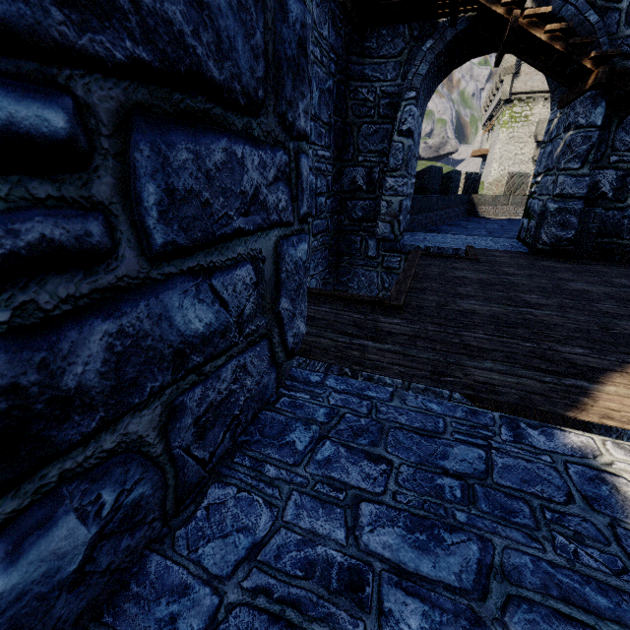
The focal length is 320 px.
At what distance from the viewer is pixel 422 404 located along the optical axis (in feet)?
6.42

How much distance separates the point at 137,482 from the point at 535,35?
731 centimetres

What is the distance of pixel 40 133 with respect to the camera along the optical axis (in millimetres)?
640

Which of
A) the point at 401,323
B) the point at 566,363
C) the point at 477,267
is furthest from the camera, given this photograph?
the point at 477,267

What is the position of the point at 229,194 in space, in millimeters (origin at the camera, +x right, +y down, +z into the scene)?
(-335, -474, 1238)

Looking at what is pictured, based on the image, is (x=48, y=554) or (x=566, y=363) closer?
(x=48, y=554)

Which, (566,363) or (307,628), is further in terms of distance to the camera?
(566,363)

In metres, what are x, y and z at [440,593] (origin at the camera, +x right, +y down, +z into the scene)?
(0.41, 0.92, 1.04)

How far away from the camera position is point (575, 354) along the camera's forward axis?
256cm

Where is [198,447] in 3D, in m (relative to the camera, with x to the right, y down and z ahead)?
(-0.48, 0.55, 1.31)

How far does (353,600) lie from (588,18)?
832cm

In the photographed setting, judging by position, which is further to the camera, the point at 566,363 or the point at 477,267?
the point at 477,267

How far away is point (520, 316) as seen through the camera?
3305 mm

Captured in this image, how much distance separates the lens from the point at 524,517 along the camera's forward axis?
1.29m

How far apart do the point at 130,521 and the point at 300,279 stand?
1.47m

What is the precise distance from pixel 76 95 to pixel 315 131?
597cm

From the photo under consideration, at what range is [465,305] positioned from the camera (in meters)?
3.57

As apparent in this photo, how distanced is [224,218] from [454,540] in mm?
1519

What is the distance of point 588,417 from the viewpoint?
185cm

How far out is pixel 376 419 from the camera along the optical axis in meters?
1.81

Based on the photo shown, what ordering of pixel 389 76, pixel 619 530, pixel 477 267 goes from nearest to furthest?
pixel 619 530
pixel 477 267
pixel 389 76

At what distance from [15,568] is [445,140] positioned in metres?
92.0

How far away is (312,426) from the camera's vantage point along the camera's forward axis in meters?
1.74
